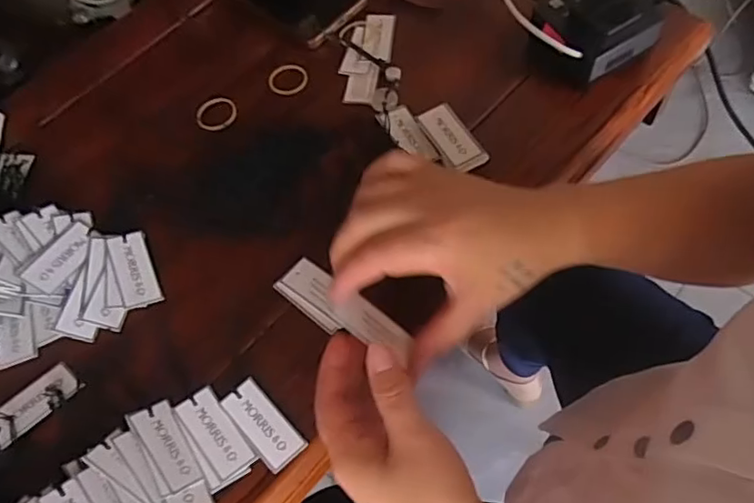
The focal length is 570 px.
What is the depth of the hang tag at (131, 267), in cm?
40.3
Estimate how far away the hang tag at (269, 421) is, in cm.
35.7
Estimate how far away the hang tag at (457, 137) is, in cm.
42.6
